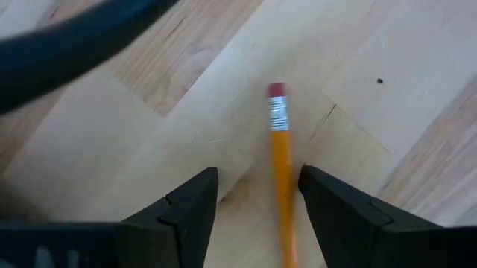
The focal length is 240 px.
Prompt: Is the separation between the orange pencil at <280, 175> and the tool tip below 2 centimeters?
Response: yes

